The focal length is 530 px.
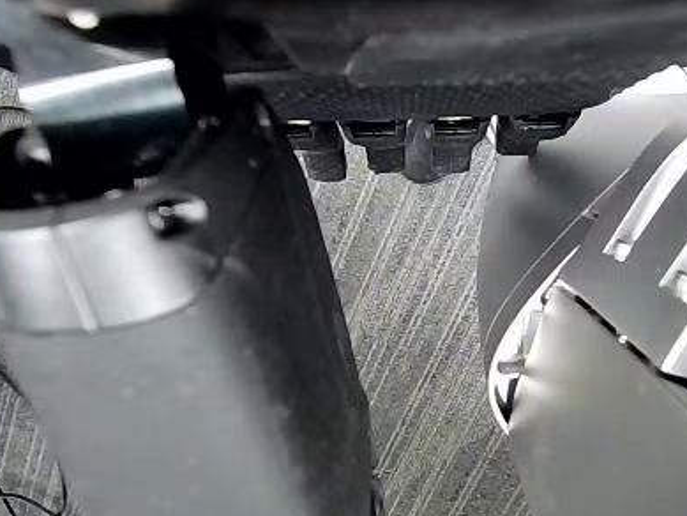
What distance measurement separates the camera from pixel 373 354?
67.9cm

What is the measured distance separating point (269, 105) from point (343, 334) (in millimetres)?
34

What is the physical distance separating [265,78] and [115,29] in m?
0.020

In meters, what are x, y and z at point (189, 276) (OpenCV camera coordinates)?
(-0.013, 0.002, 0.047)

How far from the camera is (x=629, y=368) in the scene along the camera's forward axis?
0.201 ft

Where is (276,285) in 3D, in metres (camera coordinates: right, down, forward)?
(-0.007, 0.003, 0.055)

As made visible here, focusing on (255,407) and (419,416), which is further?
(419,416)

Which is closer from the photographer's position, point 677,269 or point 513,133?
point 677,269

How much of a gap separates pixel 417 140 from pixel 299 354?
9.5cm

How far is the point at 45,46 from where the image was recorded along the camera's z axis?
51mm

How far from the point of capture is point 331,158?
0.142m

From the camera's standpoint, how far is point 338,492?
6.4 centimetres

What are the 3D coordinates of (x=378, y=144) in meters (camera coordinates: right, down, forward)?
(0.009, -0.027, 0.130)

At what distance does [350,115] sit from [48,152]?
0.049 metres

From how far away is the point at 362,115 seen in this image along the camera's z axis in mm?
92

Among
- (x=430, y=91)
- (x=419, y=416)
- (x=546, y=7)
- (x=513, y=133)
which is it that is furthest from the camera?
(x=419, y=416)

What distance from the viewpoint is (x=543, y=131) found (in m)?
0.110

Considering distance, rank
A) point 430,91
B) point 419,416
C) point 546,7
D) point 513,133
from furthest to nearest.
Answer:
point 419,416, point 513,133, point 430,91, point 546,7

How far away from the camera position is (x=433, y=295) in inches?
25.36

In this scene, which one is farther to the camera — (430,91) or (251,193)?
(430,91)

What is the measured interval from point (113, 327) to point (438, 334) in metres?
0.629

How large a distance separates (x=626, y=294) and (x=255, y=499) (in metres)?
0.053

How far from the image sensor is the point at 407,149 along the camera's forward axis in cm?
13.9
